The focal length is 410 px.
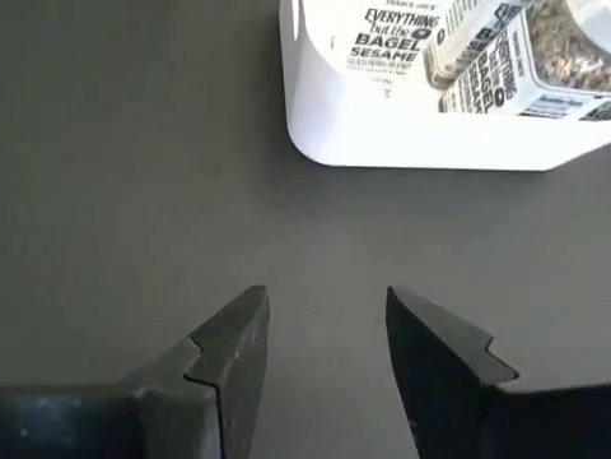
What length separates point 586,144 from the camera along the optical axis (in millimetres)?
214

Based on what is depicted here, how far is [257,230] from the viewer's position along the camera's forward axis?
205 mm

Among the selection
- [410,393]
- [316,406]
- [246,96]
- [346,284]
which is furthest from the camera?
[246,96]

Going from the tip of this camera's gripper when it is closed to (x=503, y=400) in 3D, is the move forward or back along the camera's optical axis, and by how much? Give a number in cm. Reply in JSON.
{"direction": "back", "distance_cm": 5.2}

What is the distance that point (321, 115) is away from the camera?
0.17m

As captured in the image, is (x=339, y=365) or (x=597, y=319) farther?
(x=597, y=319)

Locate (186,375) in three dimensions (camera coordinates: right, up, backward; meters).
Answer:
(-0.018, -0.022, -0.061)

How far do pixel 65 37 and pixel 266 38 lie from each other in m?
0.11

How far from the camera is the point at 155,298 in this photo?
0.18 meters

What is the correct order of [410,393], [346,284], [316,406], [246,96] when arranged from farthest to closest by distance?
[246,96] > [346,284] > [316,406] > [410,393]

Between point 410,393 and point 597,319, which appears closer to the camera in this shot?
point 410,393

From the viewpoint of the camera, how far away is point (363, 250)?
0.21 meters

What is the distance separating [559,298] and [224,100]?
0.21 metres

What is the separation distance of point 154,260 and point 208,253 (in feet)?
0.08

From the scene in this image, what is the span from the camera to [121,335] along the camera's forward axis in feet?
0.57

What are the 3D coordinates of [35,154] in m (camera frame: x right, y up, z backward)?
(-0.132, 0.036, -0.193)

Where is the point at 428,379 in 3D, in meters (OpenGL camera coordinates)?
(0.024, -0.030, -0.082)

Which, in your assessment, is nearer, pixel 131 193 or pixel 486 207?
pixel 131 193

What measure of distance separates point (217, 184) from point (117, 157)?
0.168ft

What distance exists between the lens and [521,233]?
237 mm

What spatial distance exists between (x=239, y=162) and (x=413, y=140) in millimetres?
87

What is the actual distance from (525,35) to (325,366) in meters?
0.16

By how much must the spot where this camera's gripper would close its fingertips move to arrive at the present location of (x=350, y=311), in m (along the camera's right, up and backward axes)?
(0.016, -0.021, -0.092)

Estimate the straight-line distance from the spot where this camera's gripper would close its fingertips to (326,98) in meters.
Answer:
0.09

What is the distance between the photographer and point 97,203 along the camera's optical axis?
0.629ft

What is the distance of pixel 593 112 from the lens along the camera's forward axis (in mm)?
182

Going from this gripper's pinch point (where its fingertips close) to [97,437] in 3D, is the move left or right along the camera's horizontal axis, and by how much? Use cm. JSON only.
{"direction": "left", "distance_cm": 2.4}
